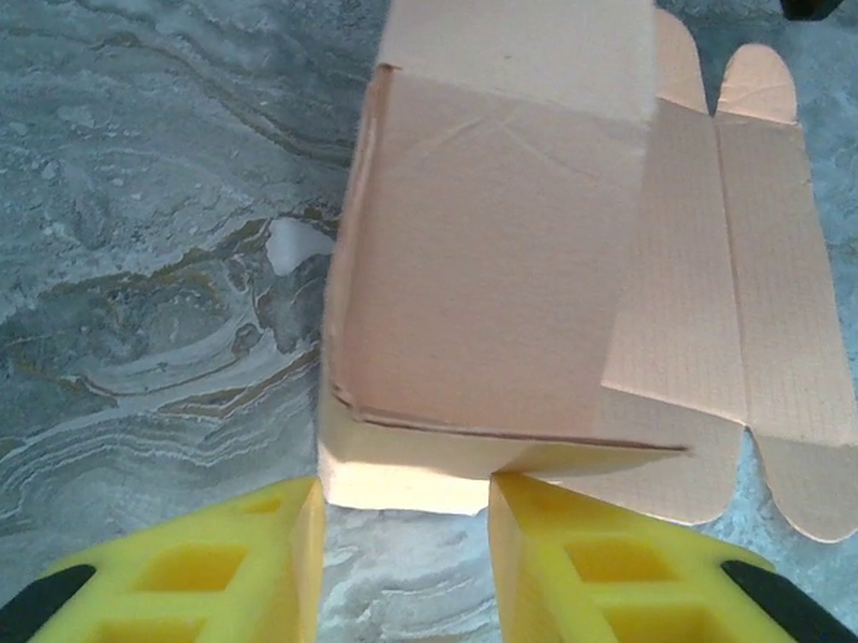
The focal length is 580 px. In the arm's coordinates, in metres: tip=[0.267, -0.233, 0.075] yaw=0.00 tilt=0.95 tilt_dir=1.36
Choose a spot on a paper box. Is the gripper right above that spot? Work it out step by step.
Paper box: at (492, 263)
Spot straight below the gripper: (336, 536)
Error right in the picture ≈ 0.003 m
Error up in the picture ≈ 0.028 m
Picture right, in the arm's axes = (cos(yaw), sin(yaw)) = (cos(0.00), sin(0.00)) = (1.000, 0.000)
Picture up, in the arm's axes = (-sin(yaw), cos(yaw)) = (0.000, 1.000)
Move = error right × picture right + error up × picture up = 0.003 × (1.000, 0.000) + 0.028 × (0.000, 1.000) = (0.003, 0.028) m
Goal = tip + move = (0.267, -0.233) + (0.003, 0.028) = (0.270, -0.205) m
Distance to move = √(0.003² + 0.028²) = 0.028 m
Lined up (within 0.02 m)? 0.028 ≥ 0.02, so no
